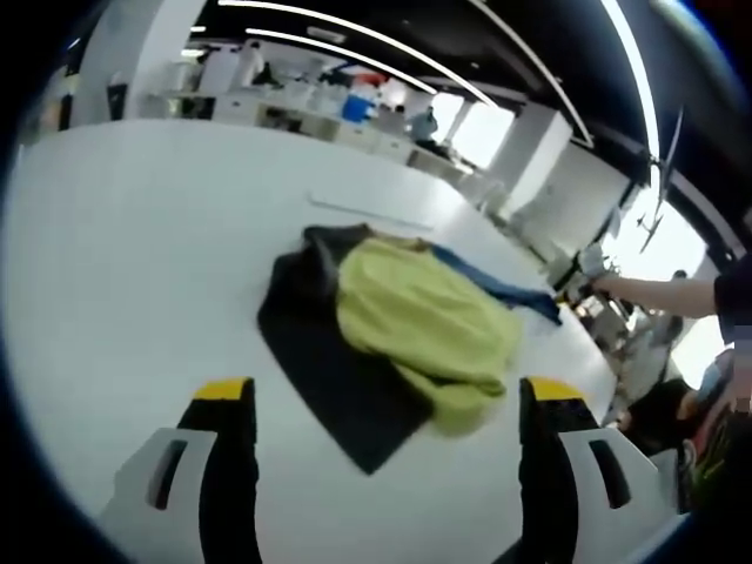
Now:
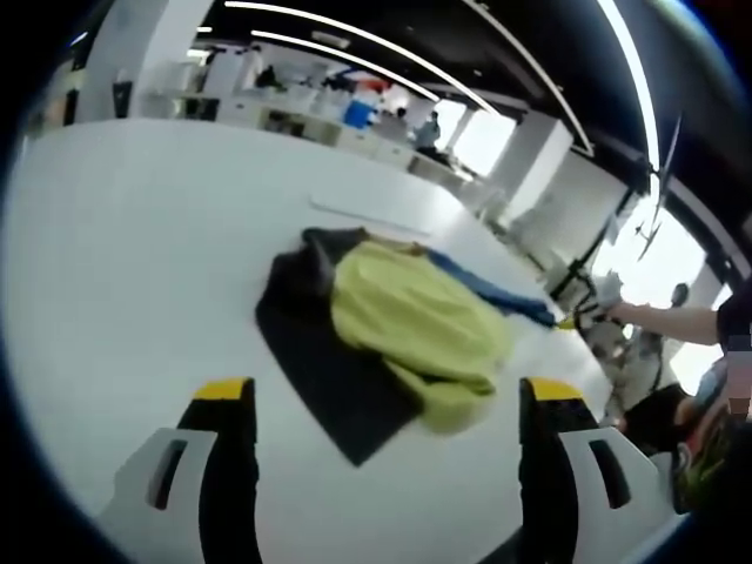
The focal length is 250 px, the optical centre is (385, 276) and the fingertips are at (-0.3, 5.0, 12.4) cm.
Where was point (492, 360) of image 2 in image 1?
[502, 358]
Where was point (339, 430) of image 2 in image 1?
[344, 433]
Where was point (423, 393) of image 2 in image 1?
[433, 395]
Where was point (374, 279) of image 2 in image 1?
[379, 277]
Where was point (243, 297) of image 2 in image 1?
[245, 300]
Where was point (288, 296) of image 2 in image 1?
[291, 298]
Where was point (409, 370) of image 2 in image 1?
[418, 372]
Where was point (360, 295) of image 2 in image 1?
[365, 295]
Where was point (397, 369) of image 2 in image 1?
[406, 372]
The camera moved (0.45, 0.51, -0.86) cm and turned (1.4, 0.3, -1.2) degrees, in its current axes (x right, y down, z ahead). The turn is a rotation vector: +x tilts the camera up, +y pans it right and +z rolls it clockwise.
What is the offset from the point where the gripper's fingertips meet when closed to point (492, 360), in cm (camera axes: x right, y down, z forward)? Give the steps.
Match in image 1: (502, 358)
Lens distortion: too large to triangulate
Depth by eye ≈ 24.7 cm
Right of the camera ≈ 11.8 cm
Down from the camera ≈ 9.2 cm
From the fingertips = (right, down, depth) - fingertips = (11.8, 9.2, 24.7) - (-0.3, 5.0, 12.4) = (12.1, 4.2, 12.3) cm
Would closing now pinch that exact spot? no
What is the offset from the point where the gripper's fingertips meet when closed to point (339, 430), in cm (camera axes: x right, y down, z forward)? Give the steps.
Match in image 1: (344, 433)
Lens distortion: too large to triangulate
Depth by eye ≈ 17.1 cm
Right of the camera ≈ -3.8 cm
Down from the camera ≈ 12.4 cm
From the fingertips = (right, down, depth) - fingertips = (-3.8, 12.4, 17.1) - (-0.3, 5.0, 12.4) = (-3.5, 7.4, 4.7) cm
Would closing now pinch that exact spot? no
